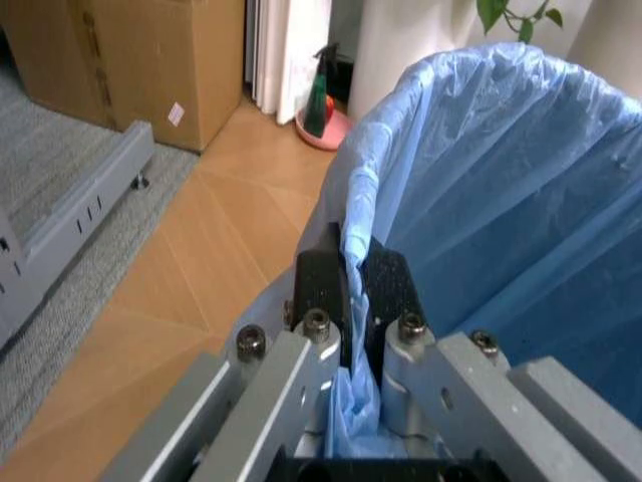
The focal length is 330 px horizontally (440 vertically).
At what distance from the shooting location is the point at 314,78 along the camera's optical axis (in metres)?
1.03

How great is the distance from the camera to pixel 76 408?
0.48 meters

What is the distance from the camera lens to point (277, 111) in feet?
3.60

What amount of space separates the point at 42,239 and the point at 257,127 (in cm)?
66.5

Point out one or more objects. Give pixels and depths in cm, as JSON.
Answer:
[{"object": "trash bin", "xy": [501, 201], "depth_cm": 19.9}]

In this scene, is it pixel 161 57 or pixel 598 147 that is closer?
pixel 598 147

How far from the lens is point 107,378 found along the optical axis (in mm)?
517

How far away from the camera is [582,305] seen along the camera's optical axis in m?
0.21

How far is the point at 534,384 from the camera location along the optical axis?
0.07 metres

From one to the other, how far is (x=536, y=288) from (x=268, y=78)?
102.5 cm

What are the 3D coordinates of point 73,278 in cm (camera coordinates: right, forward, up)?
(-46.7, 61.6, -5.2)

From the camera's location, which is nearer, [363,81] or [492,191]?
[492,191]

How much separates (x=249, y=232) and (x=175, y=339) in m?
0.26

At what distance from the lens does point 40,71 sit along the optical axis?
0.89 meters

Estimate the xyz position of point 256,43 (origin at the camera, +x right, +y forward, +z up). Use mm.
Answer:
(-208, 1079, 492)

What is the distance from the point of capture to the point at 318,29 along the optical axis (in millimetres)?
1046

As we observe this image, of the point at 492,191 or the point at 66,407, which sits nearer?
the point at 492,191

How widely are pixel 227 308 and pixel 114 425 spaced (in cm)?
22.5
